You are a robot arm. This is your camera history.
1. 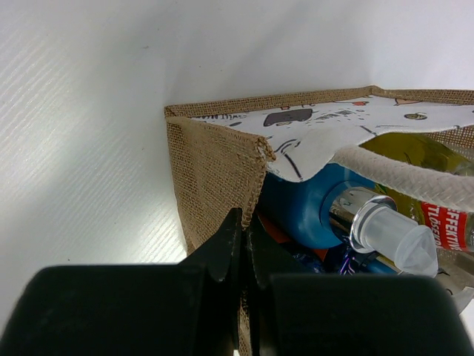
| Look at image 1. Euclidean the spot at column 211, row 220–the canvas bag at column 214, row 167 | 33 millimeters |
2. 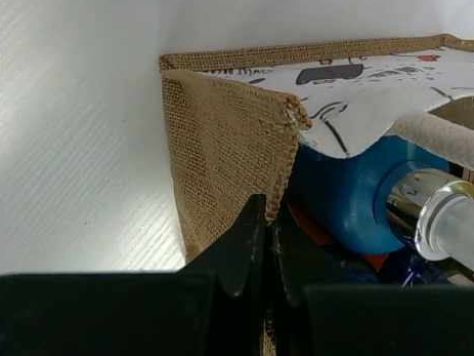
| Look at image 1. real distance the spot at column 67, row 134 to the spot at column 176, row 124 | 82 millimeters |
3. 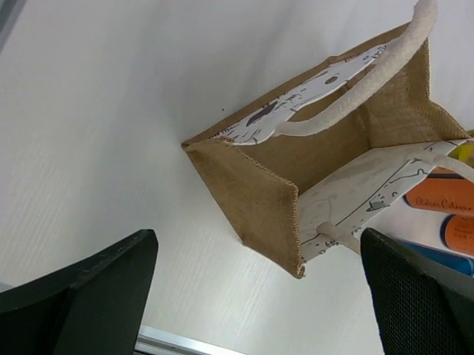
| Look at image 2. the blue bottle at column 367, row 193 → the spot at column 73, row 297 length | 114 millimeters |
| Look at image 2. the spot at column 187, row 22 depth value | 232 millimeters |
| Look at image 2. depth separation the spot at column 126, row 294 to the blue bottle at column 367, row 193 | 98 millimeters |
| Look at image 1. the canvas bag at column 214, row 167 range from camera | 149 millimeters |
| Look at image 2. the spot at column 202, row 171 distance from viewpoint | 193 millimeters |
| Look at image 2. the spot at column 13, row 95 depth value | 219 millimeters |
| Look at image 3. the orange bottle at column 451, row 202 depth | 406 millimeters |
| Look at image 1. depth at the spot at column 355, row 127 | 127 millimeters |
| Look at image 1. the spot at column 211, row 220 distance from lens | 164 millimeters |
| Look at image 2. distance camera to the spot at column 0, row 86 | 216 millimeters |
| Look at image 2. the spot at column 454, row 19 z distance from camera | 285 millimeters |
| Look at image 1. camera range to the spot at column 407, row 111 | 183 millimeters |
